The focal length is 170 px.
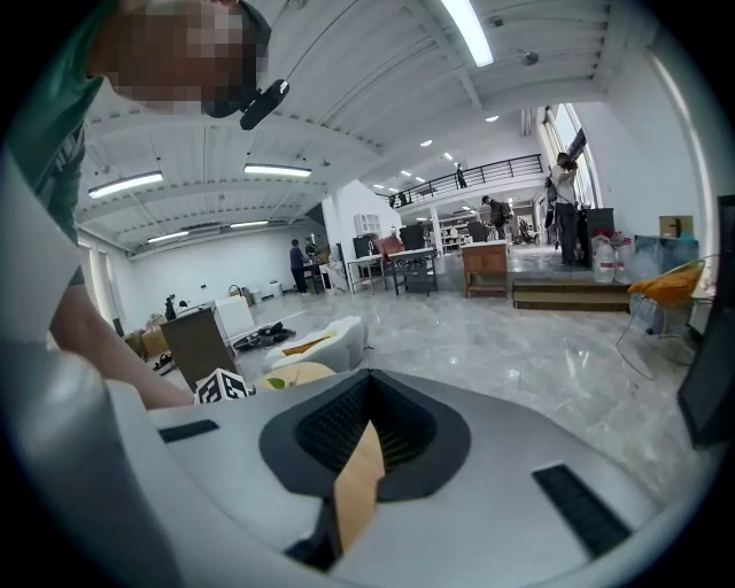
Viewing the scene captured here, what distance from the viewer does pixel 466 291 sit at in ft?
8.061

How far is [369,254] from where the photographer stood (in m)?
4.178

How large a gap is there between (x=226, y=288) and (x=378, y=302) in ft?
17.668

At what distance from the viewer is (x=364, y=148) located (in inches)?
105.54

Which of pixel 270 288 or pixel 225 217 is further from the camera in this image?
pixel 270 288

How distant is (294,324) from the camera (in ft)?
9.051

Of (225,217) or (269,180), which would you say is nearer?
(269,180)

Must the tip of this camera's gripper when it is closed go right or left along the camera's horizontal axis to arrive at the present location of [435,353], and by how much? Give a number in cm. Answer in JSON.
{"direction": "right", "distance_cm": 57.1}

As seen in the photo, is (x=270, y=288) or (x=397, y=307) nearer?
(x=397, y=307)

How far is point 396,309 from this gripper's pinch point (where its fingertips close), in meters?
2.551

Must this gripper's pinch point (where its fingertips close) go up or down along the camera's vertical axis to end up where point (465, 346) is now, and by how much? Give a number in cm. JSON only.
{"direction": "down", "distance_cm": 50.4}

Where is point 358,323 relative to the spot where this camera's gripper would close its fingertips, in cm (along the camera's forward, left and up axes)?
(128.8, 8.6, -27.6)

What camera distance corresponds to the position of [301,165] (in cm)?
306.7

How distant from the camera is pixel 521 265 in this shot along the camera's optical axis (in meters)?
2.540

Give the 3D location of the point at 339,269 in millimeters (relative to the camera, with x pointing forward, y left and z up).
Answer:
(4550, 822, 372)

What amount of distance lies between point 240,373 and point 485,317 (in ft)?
9.235

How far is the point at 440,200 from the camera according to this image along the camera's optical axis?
6.564 meters

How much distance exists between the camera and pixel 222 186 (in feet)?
8.603

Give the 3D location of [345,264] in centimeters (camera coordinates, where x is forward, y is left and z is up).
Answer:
(454.6, 66.8, 49.4)

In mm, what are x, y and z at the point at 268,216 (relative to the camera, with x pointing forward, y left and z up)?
(4828, 3235, 2116)

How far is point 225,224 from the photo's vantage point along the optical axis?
4.359 meters

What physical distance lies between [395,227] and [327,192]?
3.678 m

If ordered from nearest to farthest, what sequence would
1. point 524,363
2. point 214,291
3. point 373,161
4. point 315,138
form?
1. point 524,363
2. point 315,138
3. point 373,161
4. point 214,291

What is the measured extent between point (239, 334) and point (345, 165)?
4.202 meters

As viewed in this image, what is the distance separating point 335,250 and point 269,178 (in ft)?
8.596

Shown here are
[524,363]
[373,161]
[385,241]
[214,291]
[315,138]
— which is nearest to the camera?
[524,363]

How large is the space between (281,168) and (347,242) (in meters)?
2.410
